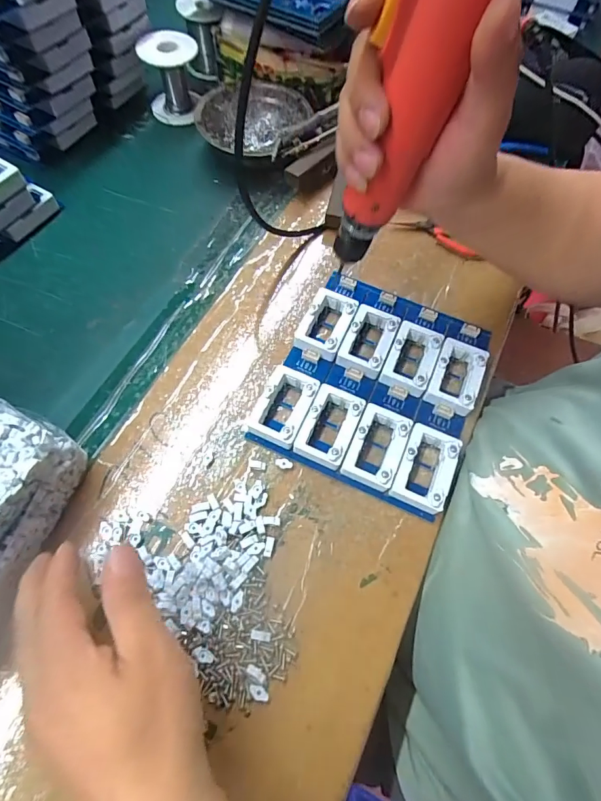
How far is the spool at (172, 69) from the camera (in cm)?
47.7
